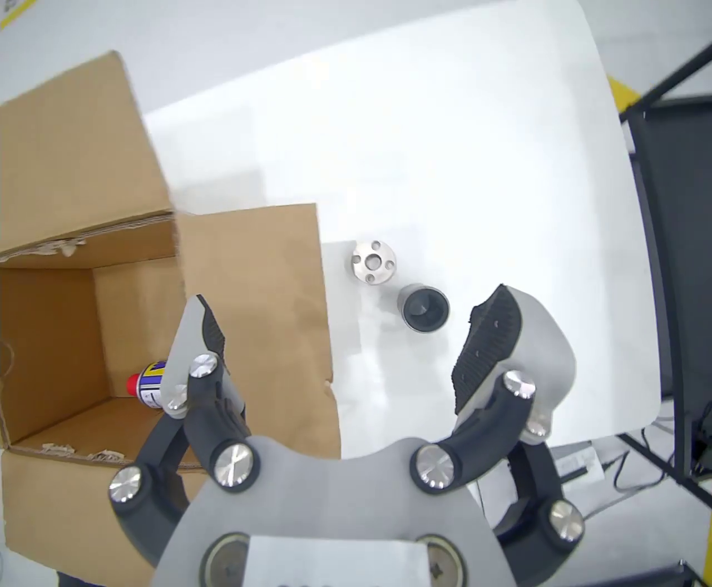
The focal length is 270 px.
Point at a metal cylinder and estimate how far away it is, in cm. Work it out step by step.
Location: (424, 306)
Endpoints: (415, 330), (429, 286)
Size in the image = √((429 - 415)² + (330 - 286)²) = 46 px
Real size ≈ 5.1 cm
Distance from the camera = focal length · real size / size in the image = 270 · 5.1 / 46 = 29.9 cm
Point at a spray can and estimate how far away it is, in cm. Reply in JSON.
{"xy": [144, 386], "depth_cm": 34.3}
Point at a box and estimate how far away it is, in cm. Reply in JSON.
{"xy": [117, 268], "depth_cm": 41.7}
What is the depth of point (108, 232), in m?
0.24
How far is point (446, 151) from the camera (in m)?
0.34
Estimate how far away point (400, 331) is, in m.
0.36
